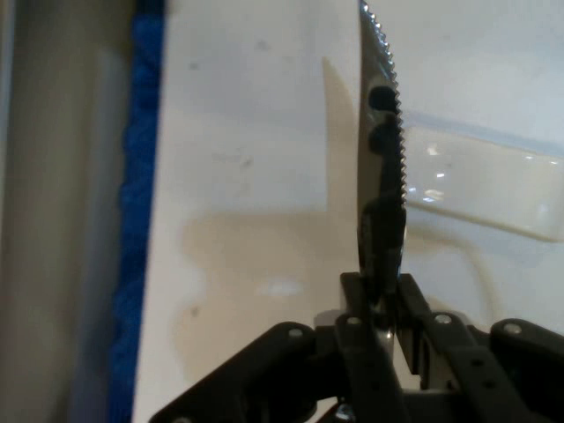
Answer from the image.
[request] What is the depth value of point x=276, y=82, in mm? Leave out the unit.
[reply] 242
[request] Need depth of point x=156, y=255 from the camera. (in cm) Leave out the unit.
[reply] 25.8
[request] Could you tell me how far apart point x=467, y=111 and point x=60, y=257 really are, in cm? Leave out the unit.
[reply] 40.3
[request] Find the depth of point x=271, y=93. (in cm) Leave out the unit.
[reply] 24.2
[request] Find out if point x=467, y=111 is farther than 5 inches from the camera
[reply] Yes
